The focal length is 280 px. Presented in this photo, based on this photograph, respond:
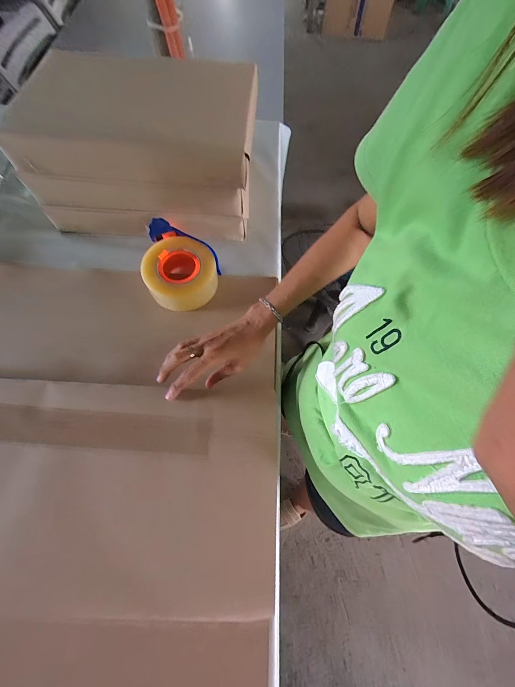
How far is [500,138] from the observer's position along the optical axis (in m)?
0.132

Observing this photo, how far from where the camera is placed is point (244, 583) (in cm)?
31.5

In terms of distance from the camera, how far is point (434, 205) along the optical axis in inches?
6.97

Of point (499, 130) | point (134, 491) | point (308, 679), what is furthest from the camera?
point (308, 679)

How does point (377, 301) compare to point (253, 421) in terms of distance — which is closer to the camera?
point (377, 301)

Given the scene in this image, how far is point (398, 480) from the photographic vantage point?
20.6cm

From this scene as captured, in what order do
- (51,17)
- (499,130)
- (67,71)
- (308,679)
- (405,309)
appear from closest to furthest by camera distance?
(499,130)
(405,309)
(67,71)
(308,679)
(51,17)

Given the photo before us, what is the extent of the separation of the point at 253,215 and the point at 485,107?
37.45 inches

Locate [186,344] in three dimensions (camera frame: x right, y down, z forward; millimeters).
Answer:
(-102, 1, 399)

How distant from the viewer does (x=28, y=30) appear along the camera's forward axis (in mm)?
1244

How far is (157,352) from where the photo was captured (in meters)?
0.485

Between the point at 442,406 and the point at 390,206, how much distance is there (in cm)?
15.1

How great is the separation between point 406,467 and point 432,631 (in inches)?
56.77

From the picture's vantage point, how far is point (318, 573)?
1.125 metres

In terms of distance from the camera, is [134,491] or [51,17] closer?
[134,491]

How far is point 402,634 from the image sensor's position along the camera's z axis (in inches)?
41.63

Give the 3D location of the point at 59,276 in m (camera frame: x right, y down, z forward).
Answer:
(-0.392, -0.133, 0.550)

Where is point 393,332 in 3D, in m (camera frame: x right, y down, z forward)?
(0.099, -0.008, 0.202)

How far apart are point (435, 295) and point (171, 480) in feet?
1.156

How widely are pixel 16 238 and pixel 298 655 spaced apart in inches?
61.18

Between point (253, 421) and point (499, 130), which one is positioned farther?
point (253, 421)

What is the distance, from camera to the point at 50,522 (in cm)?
33.1

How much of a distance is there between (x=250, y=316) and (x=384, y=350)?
0.767ft
